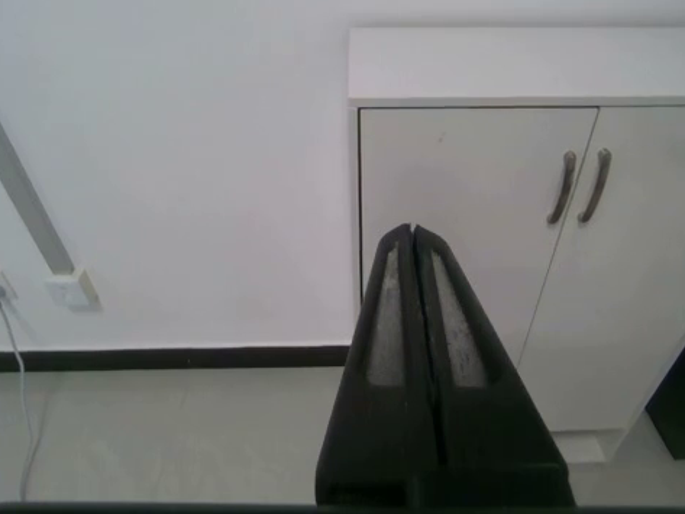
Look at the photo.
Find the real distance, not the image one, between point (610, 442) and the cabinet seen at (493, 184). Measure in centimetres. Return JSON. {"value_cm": 71.2}
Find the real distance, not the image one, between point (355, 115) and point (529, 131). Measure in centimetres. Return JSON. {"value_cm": 18.0}
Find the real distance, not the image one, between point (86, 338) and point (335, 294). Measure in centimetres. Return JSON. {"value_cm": 57.6}
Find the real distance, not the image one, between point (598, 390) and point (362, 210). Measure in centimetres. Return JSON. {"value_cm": 55.8}
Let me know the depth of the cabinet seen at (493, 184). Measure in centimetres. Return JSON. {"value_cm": 51.5}
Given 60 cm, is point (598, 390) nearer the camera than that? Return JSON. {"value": false}
